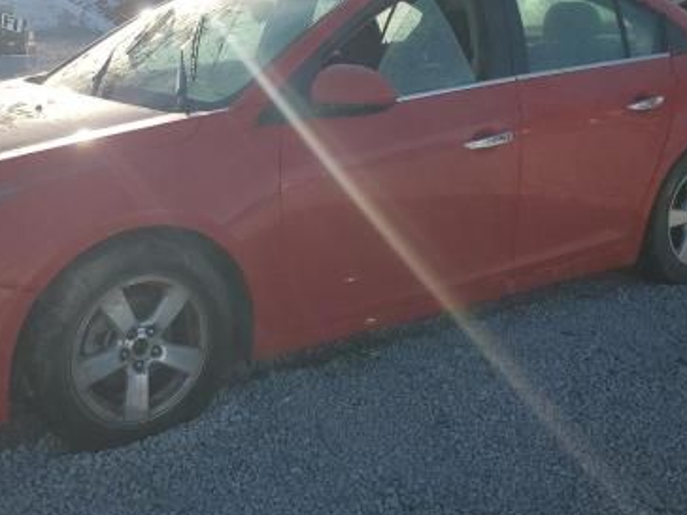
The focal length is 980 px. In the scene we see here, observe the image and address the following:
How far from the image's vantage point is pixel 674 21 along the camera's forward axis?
15.5ft

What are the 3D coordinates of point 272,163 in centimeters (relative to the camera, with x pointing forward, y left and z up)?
(339, 25, 33)

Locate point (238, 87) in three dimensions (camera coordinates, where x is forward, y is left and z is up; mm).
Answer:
(3522, 382, 621)

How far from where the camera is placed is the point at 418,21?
3.92 meters

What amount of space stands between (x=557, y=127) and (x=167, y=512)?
2.27 metres

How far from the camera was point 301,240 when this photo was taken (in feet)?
11.4

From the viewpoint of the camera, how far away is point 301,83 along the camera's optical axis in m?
3.53

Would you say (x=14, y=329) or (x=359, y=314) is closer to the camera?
(x=14, y=329)

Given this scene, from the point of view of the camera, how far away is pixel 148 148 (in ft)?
10.6

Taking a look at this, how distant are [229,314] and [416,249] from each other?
829 mm

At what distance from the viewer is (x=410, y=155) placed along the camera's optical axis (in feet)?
12.1

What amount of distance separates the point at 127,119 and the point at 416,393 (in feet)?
4.89

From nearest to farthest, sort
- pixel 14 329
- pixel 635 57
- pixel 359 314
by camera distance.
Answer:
pixel 14 329 → pixel 359 314 → pixel 635 57

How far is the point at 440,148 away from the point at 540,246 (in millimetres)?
745

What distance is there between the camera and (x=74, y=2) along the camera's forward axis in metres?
27.4

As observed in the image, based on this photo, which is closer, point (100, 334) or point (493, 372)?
point (100, 334)

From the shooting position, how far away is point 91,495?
2999 mm

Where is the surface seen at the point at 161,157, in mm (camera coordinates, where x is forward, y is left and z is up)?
(3220, 609, 335)

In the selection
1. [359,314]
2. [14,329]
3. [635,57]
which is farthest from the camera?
[635,57]

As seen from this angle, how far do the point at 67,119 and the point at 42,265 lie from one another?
0.76m

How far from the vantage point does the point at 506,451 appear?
11.1ft

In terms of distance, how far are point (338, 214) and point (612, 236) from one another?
1.59 metres
